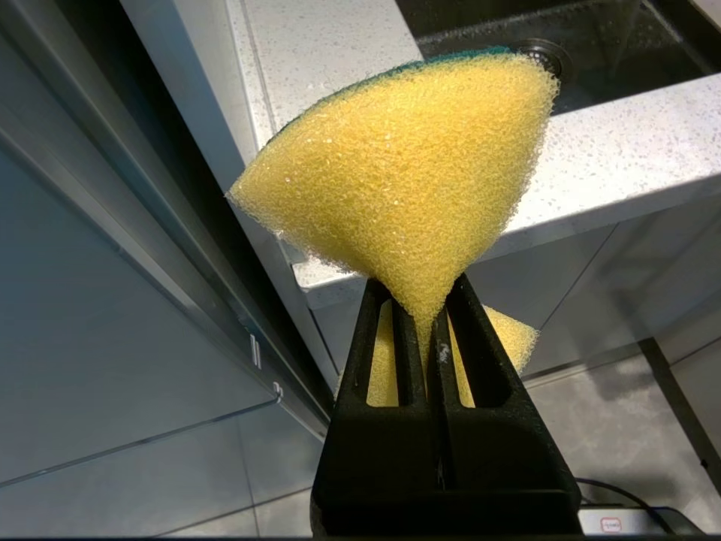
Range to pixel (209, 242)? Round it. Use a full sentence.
From where the picture was taken, pixel (209, 242) is about 27 cm away.
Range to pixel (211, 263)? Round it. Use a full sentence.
From where the picture was taken, pixel (211, 263) is about 26 cm away.
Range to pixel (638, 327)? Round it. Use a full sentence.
From where the picture was taken, pixel (638, 327) is about 85 cm away.
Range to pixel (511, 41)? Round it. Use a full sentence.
From where the picture was taken, pixel (511, 41) is about 79 cm away.
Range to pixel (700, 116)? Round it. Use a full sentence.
From where the picture was taken, pixel (700, 116) is about 41 cm away.
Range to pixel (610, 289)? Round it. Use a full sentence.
From where the picture was taken, pixel (610, 289) is about 62 cm away.
